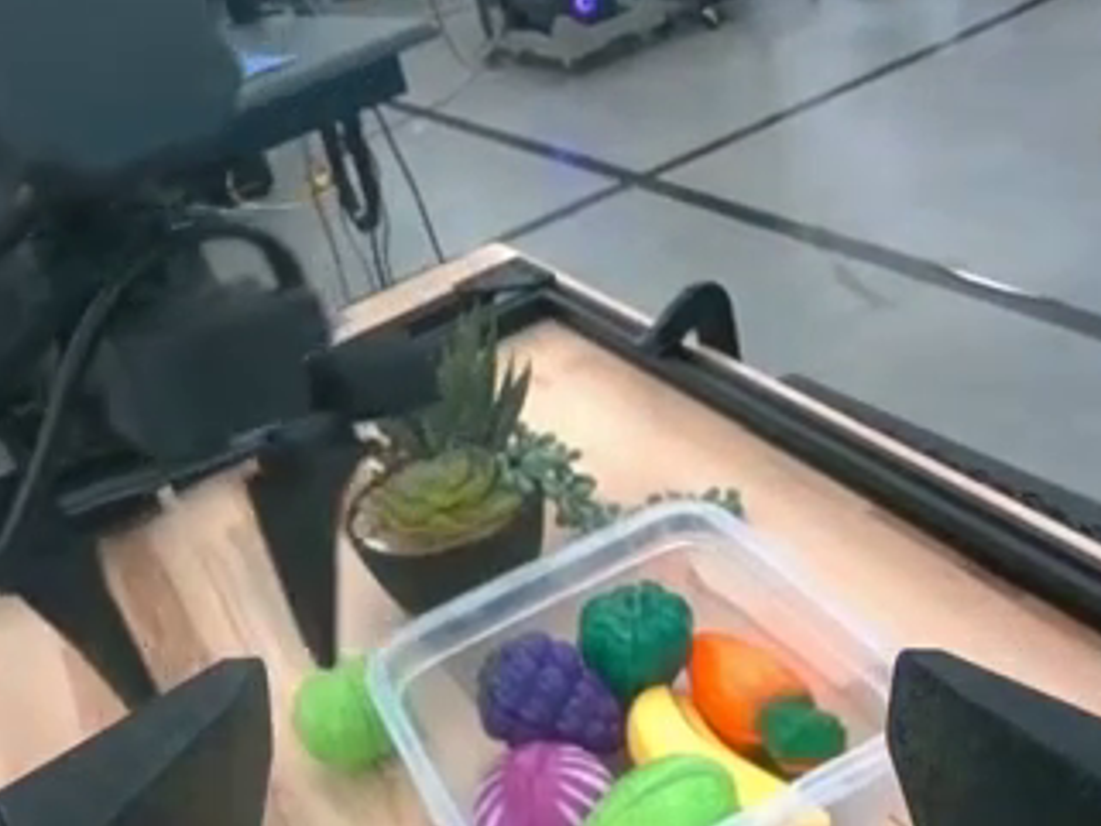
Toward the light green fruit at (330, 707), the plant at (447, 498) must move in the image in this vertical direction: down.
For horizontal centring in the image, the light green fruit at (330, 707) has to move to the right.
